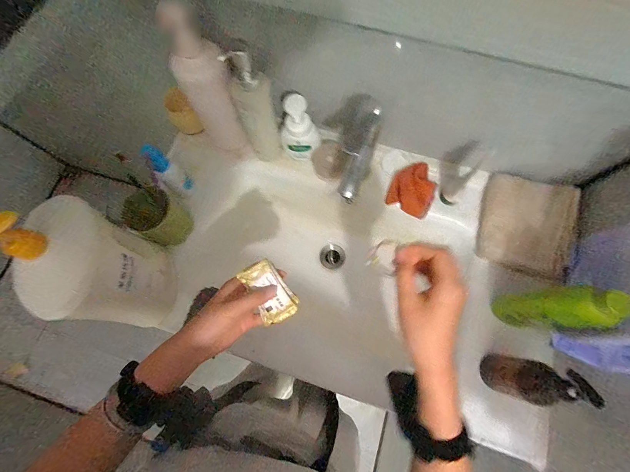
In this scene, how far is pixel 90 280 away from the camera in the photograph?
42.1 cm

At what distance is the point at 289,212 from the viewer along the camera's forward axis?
0.70 meters

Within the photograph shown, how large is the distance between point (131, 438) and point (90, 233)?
0.26 m

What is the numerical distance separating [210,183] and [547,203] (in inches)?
25.53

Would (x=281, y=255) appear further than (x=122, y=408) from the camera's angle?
Yes

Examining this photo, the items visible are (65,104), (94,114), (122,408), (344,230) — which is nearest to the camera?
(122,408)

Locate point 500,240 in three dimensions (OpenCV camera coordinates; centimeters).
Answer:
(33.6, 0.8, 52.5)

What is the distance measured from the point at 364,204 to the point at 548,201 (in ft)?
1.10

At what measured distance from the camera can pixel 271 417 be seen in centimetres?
42.9

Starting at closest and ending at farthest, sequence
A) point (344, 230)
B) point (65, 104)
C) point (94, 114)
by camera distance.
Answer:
1. point (65, 104)
2. point (94, 114)
3. point (344, 230)

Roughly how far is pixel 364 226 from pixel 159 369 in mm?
480

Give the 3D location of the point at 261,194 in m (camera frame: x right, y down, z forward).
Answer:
(-0.124, -0.097, 0.678)

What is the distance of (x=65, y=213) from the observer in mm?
376

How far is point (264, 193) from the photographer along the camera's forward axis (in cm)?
67.9

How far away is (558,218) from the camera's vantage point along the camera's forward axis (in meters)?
0.51

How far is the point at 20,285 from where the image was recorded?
0.34m

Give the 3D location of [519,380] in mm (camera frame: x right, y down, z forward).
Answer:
(295, 209, 419)

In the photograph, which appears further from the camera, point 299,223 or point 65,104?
point 299,223

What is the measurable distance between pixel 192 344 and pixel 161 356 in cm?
3.5

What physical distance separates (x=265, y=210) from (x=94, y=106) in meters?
0.37

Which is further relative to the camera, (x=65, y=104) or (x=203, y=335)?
(x=65, y=104)

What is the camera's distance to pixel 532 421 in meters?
0.47

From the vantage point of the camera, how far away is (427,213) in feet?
1.92
